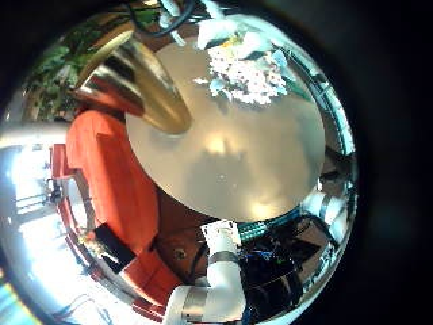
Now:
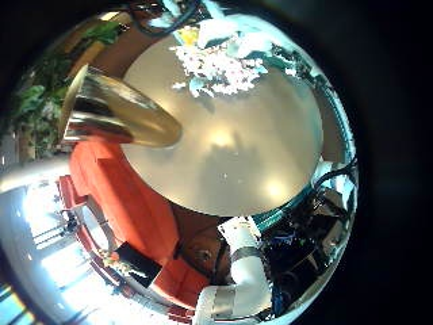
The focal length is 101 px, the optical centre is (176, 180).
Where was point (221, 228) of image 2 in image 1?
[204, 228]
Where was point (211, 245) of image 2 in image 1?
[188, 246]
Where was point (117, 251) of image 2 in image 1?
[94, 230]
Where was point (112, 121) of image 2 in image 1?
[132, 88]
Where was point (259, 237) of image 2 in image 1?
[238, 246]
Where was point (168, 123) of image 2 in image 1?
[181, 111]
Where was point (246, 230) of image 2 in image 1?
[228, 236]
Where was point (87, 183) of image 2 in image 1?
[80, 156]
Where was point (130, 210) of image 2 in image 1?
[117, 192]
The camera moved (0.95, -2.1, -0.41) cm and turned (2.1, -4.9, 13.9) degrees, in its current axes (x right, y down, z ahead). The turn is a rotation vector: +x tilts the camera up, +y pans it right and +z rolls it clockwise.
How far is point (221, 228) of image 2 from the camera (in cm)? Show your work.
Match in image 1: (204, 228)
Lens distortion: too large to triangulate
Depth ≈ 36.5 cm
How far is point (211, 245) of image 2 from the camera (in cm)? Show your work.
Match in image 1: (188, 246)
Lens distortion: too large to triangulate
Depth ≈ 117.7 cm
